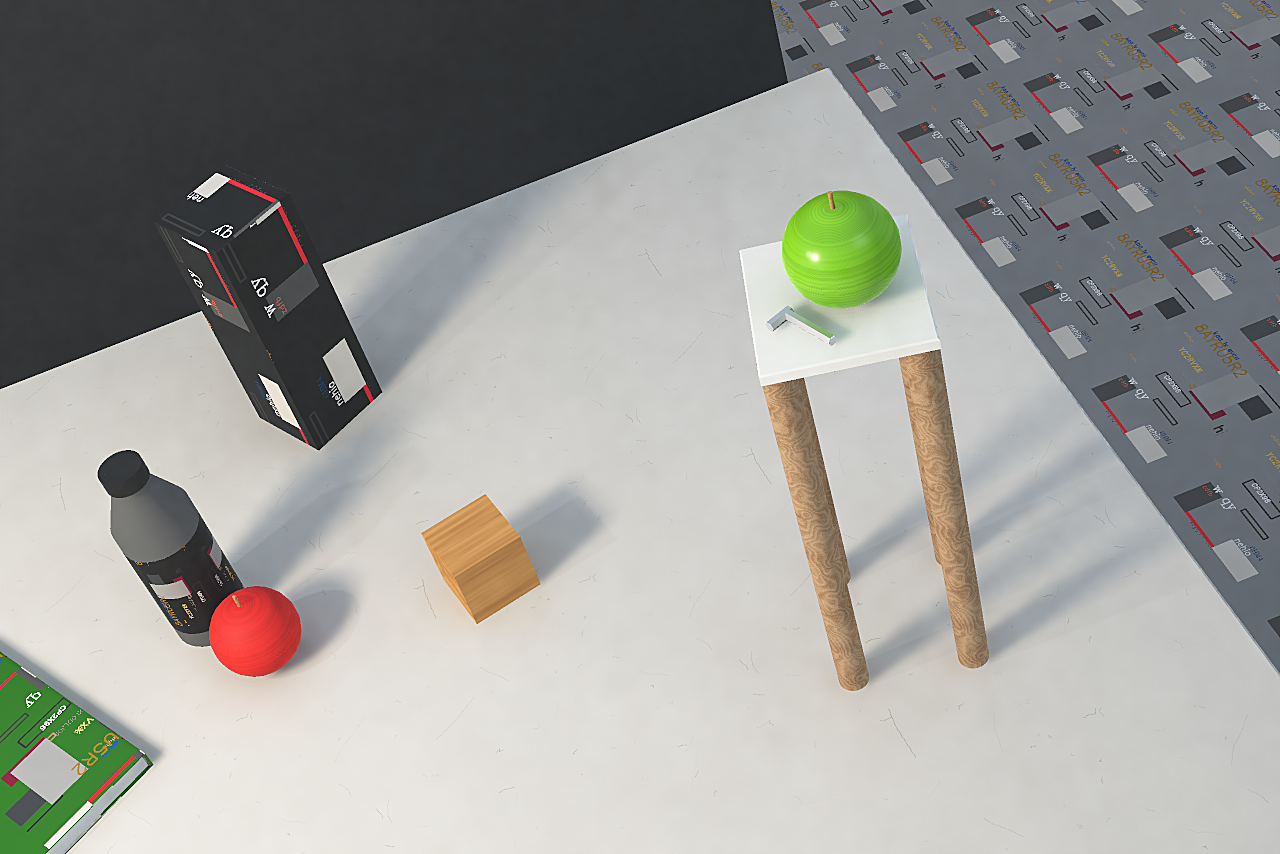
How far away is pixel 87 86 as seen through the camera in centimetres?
159.4

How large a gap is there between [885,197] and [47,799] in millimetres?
754

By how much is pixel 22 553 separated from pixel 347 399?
0.27 meters

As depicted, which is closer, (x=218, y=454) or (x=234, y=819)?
(x=234, y=819)

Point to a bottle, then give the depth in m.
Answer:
(167, 545), 1.210 m

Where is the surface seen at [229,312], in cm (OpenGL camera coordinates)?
(-29.2, 8.1, -131.5)

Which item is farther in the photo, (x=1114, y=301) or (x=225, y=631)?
(x=1114, y=301)

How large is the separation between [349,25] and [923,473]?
2.520 ft

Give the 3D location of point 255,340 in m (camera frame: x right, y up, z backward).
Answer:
(-0.274, 0.062, -1.318)

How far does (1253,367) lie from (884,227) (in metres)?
1.43

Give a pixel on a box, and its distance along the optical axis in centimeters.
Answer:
(270,305), 130.5 centimeters

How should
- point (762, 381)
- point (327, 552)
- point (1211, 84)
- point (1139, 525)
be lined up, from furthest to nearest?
point (1211, 84)
point (327, 552)
point (1139, 525)
point (762, 381)

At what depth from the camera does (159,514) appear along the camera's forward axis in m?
1.20

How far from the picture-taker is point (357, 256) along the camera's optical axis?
154.6 cm

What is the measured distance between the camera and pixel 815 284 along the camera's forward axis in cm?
92.8

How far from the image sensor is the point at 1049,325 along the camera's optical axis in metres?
2.34

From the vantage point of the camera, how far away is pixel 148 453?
143.5cm

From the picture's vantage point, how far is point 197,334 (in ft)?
5.00

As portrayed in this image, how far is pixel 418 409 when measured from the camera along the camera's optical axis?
139.9cm
